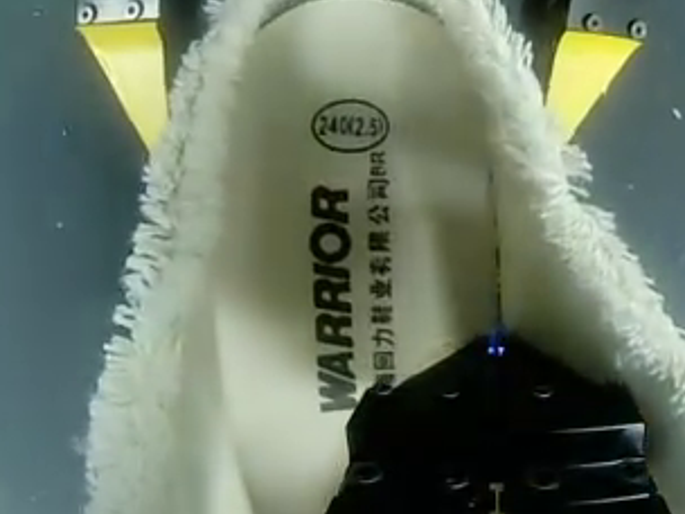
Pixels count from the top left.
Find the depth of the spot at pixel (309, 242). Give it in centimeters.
approximately 10 centimeters

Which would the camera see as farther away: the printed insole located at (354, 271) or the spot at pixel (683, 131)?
the spot at pixel (683, 131)

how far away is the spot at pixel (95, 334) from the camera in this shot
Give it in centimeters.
approximately 14 centimeters

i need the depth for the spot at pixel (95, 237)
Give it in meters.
approximately 0.15 meters

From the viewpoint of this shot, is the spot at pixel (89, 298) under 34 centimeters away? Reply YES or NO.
YES

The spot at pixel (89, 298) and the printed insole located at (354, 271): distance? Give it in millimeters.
approximately 100 millimeters

